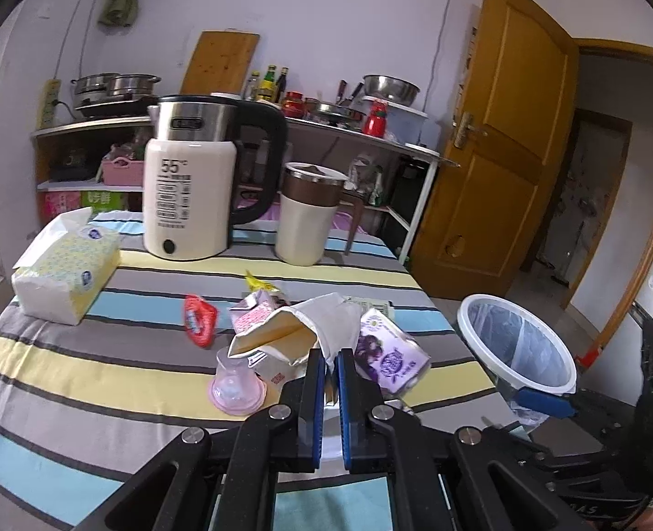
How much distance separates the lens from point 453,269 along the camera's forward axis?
1.422 m

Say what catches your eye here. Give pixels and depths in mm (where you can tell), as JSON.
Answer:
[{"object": "open wooden door", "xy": [501, 146], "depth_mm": 1106}, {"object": "lidded cup", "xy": [307, 215], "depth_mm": 371}, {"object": "striped cloth", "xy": [108, 375], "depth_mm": 169}, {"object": "tissue pack", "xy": [66, 270]}, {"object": "cream paper bag", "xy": [291, 329], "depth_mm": 144}, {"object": "purple carton", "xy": [391, 356], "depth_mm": 215}]

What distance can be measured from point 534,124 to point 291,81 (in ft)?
4.183

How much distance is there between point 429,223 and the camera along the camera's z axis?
128.8cm

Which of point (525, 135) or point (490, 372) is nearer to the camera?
point (490, 372)

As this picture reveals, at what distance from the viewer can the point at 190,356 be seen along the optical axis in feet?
0.720

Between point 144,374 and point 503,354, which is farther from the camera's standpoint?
point 503,354

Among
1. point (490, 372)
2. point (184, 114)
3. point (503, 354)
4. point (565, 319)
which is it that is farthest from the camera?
point (565, 319)

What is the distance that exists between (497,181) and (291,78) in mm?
1147

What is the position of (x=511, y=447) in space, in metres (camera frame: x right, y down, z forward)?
(0.110, 0.107, 0.114)

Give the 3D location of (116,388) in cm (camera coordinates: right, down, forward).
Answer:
(-17.0, 9.5, 16.3)

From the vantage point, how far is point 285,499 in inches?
5.15

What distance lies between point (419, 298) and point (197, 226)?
0.332 metres

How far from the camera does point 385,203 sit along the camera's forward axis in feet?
4.665

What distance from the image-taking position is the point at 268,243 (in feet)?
1.487

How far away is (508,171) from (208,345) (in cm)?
151.3

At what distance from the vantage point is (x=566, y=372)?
307 mm

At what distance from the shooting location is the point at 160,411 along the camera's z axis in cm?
16.3
